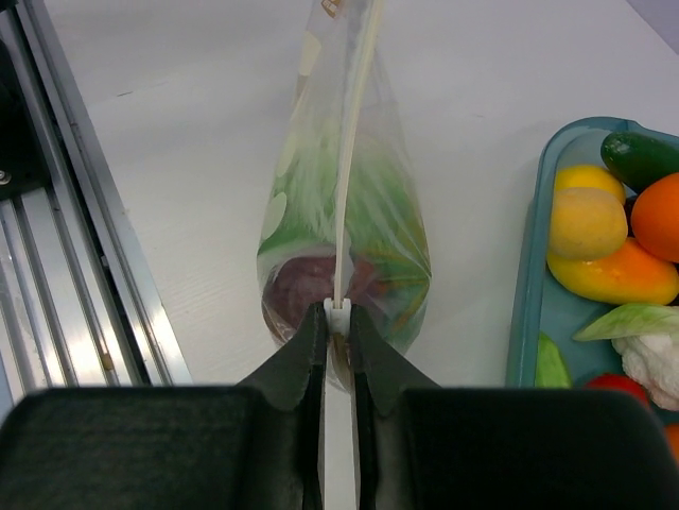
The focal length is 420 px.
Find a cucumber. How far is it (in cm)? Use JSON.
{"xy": [638, 158], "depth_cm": 36.4}
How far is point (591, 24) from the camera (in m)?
0.55
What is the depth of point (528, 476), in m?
0.03
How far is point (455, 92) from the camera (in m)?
0.49
